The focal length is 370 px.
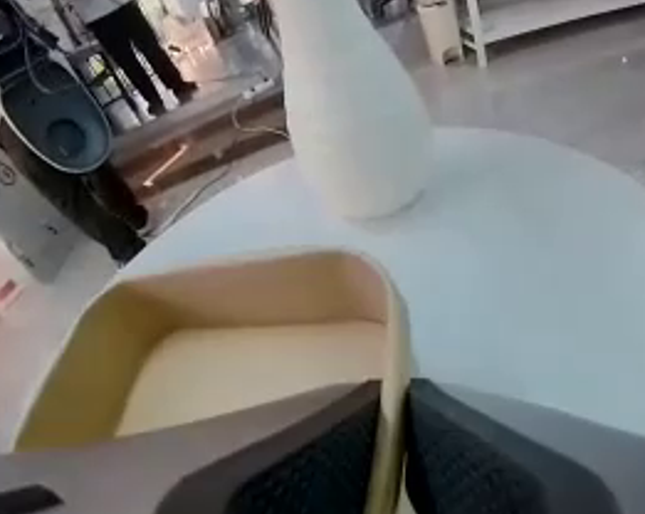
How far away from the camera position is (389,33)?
2.274m

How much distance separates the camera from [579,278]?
0.164 m

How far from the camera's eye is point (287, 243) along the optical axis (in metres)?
0.294

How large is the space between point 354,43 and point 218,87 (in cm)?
281.9

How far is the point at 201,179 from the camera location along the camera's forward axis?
7.193 ft

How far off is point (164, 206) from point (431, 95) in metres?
1.647

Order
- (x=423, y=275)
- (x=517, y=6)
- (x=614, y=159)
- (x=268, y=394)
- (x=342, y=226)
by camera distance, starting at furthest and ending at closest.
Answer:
1. (x=517, y=6)
2. (x=614, y=159)
3. (x=342, y=226)
4. (x=423, y=275)
5. (x=268, y=394)

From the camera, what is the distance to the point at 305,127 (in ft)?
0.773

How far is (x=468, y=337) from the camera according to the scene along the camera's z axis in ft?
0.575

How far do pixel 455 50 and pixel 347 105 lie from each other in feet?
7.697

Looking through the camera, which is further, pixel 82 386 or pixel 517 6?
pixel 517 6

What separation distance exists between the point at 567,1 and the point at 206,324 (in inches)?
111.22

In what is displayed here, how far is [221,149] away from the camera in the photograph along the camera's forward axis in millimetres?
2184

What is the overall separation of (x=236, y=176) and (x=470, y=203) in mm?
1928

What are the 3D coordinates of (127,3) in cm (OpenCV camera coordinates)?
(-160.5, -187.1, 243.0)

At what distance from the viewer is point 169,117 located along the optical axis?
2668mm

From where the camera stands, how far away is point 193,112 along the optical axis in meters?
2.515

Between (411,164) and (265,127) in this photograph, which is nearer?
(411,164)

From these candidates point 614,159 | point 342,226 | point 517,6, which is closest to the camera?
point 342,226

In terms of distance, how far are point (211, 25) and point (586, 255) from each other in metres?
6.740

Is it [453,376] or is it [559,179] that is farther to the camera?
[559,179]

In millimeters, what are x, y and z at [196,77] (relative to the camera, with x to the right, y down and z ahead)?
(-1265, -1670, 3341)

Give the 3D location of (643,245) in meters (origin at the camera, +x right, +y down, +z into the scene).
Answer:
(0.172, -0.001, 0.155)
